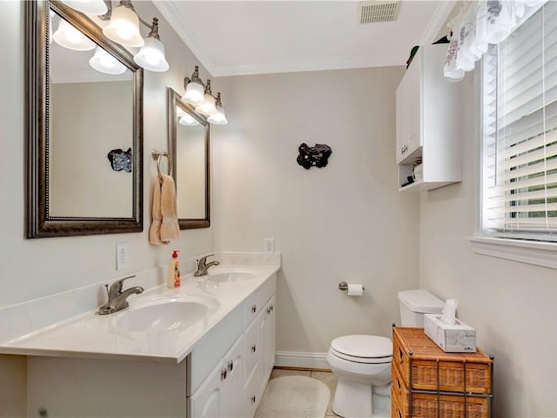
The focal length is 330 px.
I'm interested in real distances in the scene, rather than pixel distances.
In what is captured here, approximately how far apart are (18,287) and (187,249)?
1.22m

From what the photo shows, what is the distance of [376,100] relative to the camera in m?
2.62

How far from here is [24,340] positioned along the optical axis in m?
0.99

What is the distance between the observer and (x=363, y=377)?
1951 millimetres

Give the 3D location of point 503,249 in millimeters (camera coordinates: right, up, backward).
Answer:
(914, -166, -1355)

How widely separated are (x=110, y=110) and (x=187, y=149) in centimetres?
81

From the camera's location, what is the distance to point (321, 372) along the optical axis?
103 inches

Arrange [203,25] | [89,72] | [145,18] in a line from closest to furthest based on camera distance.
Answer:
[89,72]
[145,18]
[203,25]

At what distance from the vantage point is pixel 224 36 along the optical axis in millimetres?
2313

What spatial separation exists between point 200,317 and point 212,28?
187 cm

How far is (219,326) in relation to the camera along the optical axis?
4.09 ft

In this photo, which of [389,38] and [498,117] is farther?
[389,38]

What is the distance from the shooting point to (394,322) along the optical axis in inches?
102

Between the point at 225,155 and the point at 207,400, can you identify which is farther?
the point at 225,155

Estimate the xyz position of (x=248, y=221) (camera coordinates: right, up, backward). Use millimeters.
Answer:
(-251, -103, -2752)

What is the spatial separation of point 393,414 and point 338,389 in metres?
0.46

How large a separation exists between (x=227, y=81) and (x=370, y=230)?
171 centimetres

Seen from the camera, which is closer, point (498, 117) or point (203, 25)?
point (498, 117)

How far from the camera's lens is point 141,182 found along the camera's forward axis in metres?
1.67

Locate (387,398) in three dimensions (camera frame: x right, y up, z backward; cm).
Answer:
(69, -121, -211)

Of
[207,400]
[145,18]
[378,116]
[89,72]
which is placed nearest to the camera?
[207,400]

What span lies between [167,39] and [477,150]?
1845mm

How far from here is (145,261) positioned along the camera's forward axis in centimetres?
171
